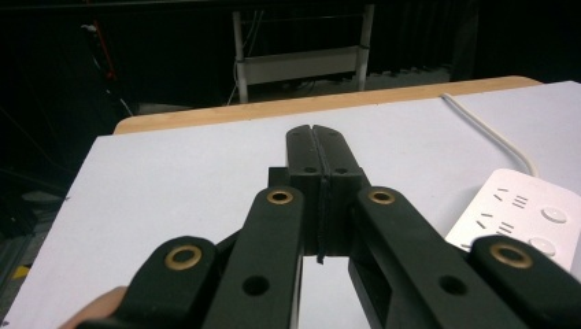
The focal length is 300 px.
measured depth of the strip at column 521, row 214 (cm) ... 22.8
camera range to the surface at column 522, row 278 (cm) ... 5.3
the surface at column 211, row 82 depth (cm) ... 179.6
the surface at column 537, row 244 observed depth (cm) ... 20.2
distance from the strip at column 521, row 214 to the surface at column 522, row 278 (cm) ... 22.3
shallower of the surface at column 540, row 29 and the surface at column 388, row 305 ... surface at column 388, row 305
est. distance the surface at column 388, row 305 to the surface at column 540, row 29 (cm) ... 156.4
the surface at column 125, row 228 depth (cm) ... 25.8
